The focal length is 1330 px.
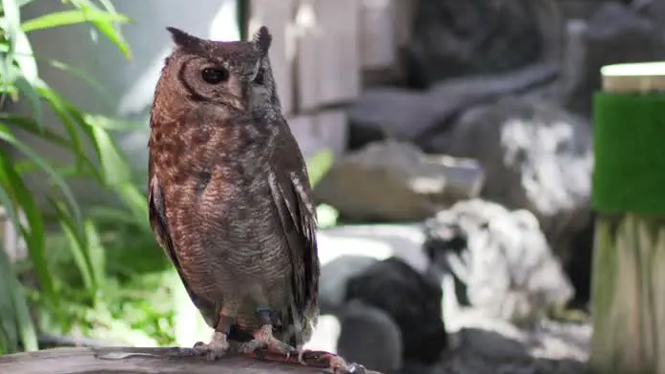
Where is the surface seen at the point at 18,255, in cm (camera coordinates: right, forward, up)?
(-100, 418, -22)

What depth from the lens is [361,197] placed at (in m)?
5.56

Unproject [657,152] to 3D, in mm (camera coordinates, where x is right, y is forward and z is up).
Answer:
(999, 4152, 108)

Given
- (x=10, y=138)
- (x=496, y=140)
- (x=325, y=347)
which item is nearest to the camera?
(x=10, y=138)

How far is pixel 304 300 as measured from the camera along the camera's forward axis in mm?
2125

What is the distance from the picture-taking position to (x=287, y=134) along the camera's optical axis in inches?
78.2

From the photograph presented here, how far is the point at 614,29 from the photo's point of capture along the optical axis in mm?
6232

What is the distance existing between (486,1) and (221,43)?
5.44 metres

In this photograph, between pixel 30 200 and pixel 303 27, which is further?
pixel 303 27

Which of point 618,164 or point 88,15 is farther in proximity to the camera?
point 618,164

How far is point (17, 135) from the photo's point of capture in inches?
189

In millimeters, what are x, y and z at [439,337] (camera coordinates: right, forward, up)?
(374, 4705, -529)

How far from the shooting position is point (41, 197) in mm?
4384

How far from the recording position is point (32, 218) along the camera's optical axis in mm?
2756

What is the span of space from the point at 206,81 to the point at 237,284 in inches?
13.7

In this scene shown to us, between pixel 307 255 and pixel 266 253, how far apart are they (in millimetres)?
92

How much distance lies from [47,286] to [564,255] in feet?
11.3

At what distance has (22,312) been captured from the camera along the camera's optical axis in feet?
8.54

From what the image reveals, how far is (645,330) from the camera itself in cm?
430

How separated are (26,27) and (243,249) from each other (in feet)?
3.65

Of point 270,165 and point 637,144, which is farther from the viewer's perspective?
point 637,144

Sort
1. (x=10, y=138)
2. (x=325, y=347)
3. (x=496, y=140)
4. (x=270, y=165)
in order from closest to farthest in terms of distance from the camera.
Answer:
(x=270, y=165) → (x=10, y=138) → (x=325, y=347) → (x=496, y=140)

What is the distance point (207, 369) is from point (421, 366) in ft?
9.35
